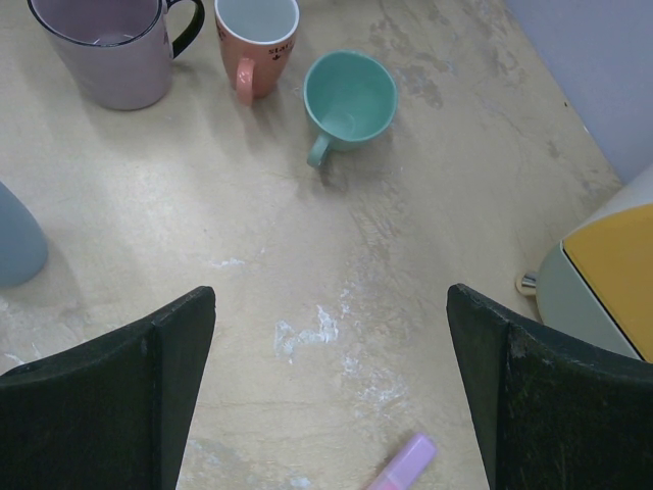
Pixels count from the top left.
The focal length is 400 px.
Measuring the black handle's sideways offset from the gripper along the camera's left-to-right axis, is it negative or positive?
negative
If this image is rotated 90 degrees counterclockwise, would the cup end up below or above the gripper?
below
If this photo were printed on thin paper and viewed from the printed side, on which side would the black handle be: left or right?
left
